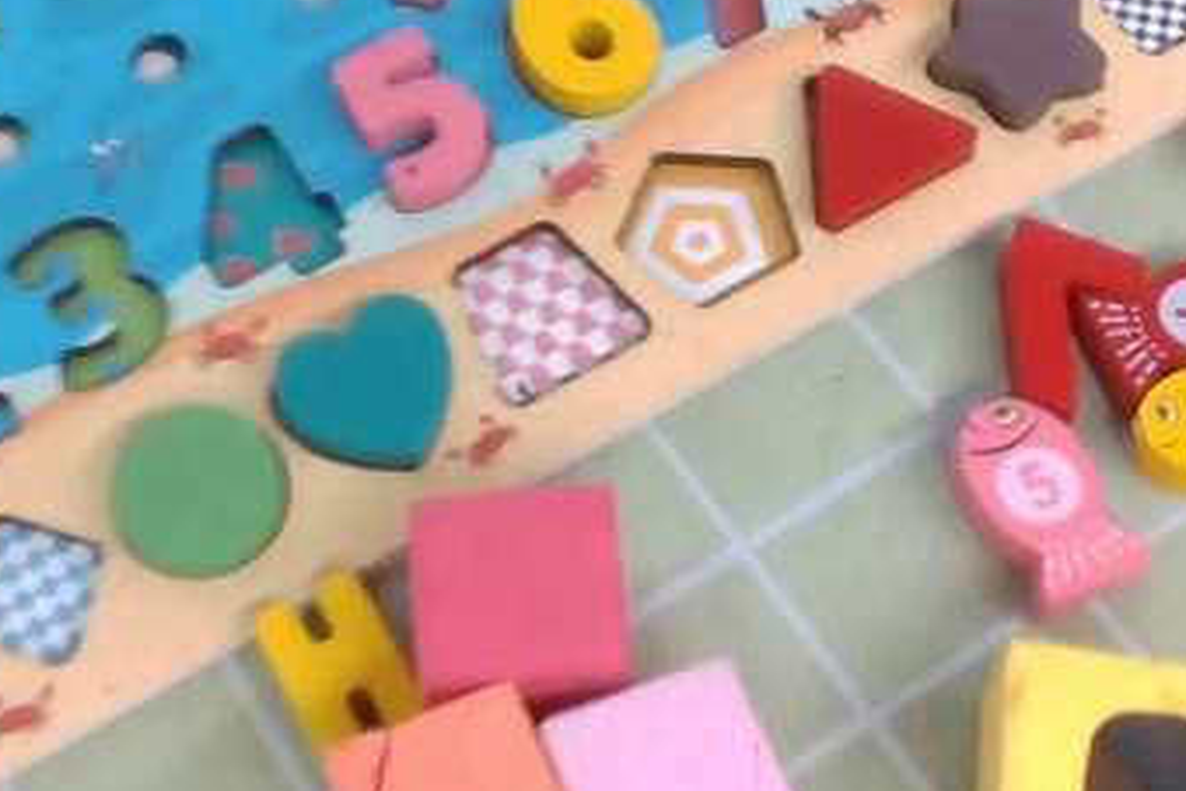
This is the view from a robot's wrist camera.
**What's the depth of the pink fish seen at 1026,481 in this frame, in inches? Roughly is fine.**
15 inches.

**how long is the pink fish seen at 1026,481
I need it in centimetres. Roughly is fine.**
4 centimetres.

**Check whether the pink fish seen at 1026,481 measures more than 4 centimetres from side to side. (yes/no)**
No.

